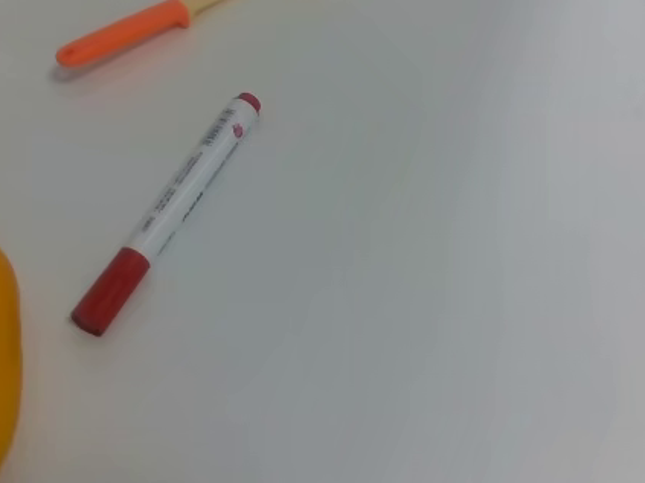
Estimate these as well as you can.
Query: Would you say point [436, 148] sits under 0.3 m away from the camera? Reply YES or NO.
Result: NO
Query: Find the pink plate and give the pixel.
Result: Pink plate not found
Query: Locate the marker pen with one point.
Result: [168, 211]
